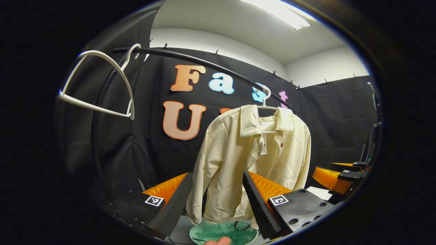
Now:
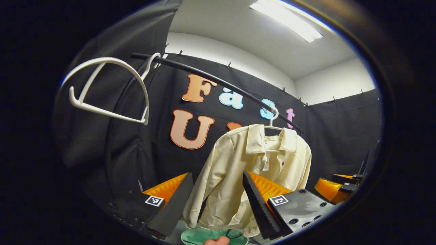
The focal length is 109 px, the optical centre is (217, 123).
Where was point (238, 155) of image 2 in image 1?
[233, 139]
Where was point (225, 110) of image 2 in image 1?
[216, 96]
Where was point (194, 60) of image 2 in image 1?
[180, 51]
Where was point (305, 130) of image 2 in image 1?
[300, 112]
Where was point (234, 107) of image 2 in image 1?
[225, 93]
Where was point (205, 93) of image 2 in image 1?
[194, 81]
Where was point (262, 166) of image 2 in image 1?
[260, 150]
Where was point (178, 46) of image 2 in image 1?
[163, 40]
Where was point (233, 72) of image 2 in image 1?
[221, 59]
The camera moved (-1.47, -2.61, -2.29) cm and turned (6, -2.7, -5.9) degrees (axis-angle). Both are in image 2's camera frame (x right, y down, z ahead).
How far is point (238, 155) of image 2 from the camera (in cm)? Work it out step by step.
Match in image 1: (233, 139)
Lens distortion: too large to triangulate
Depth by eye ≈ 37.0 cm
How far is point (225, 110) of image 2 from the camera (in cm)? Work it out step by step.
Match in image 1: (216, 96)
Lens distortion: too large to triangulate
Depth by eye ≈ 89.5 cm
